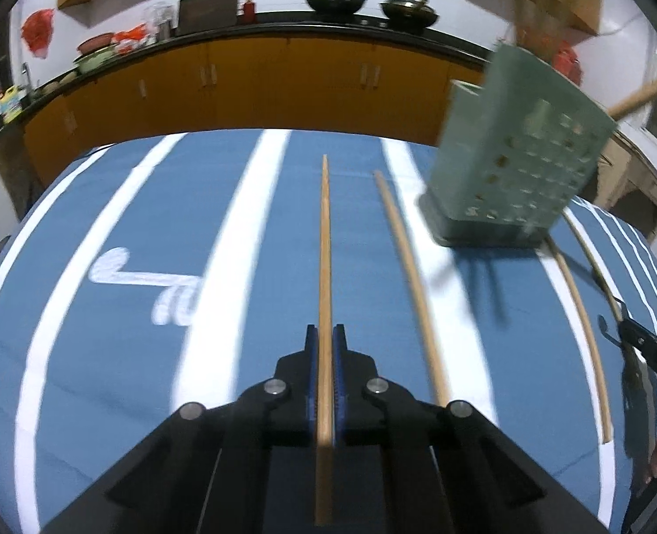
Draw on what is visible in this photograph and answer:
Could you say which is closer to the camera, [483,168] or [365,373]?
[365,373]

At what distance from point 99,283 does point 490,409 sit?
249 millimetres

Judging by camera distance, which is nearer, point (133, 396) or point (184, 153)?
point (133, 396)

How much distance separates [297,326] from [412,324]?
6.2cm

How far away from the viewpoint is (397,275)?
0.16m

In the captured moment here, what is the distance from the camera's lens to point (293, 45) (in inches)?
35.13

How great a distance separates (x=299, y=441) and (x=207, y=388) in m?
0.07

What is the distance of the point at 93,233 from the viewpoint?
16.1 cm

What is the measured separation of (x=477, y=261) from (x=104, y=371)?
0.820 feet

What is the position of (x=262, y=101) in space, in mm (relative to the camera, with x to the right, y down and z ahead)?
(-319, -802, 1108)

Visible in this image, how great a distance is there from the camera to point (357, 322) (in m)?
0.14

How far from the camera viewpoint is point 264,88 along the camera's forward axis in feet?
3.46

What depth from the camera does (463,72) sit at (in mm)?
932

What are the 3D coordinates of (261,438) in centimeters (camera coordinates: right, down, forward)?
(-1.7, 4.5, 5.9)

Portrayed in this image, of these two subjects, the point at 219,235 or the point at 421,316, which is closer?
the point at 421,316

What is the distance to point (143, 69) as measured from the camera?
0.85 metres

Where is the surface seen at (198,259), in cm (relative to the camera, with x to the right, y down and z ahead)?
(-8.1, -0.5, 15.6)

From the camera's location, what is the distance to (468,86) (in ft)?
0.43

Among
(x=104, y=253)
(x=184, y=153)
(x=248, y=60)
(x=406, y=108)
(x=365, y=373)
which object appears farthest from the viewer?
(x=406, y=108)

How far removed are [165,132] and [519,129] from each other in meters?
1.62

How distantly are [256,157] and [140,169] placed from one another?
0.13 metres

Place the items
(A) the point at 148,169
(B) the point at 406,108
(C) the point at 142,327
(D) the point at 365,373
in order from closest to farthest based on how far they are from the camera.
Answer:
(D) the point at 365,373 < (C) the point at 142,327 < (A) the point at 148,169 < (B) the point at 406,108

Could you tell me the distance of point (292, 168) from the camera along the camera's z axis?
0.23 m
